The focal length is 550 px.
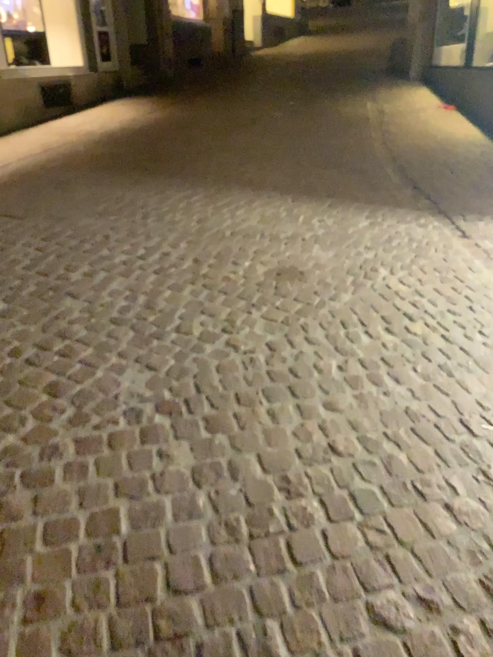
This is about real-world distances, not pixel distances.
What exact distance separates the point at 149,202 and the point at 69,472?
2574 millimetres

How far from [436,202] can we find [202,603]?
11.7ft

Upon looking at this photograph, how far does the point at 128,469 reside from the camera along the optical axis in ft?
5.44

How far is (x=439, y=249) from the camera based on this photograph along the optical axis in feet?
11.0

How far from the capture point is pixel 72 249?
3111 mm

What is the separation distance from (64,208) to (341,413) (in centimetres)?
263

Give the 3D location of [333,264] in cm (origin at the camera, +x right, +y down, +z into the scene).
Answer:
(49, -32, 308)

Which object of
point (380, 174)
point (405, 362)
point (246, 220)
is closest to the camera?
point (405, 362)

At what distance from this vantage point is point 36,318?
2410mm

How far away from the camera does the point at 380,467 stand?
173cm

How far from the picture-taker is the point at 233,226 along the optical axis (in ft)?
11.6

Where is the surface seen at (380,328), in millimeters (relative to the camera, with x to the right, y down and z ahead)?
(602, 32, 2467)

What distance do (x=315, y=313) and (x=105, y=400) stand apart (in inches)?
42.5

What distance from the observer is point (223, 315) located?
2498 millimetres

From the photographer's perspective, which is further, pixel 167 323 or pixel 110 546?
pixel 167 323

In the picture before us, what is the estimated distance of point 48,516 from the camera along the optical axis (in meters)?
1.50

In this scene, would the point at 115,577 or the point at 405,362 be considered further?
the point at 405,362

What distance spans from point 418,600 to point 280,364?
102 centimetres

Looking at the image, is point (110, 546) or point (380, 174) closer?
point (110, 546)

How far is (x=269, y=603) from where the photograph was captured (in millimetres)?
1324

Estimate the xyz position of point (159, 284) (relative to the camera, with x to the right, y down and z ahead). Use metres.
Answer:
(-0.43, -0.18, 2.75)

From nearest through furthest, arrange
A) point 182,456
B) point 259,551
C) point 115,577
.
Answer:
point 115,577 < point 259,551 < point 182,456

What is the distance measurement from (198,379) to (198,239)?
145 cm
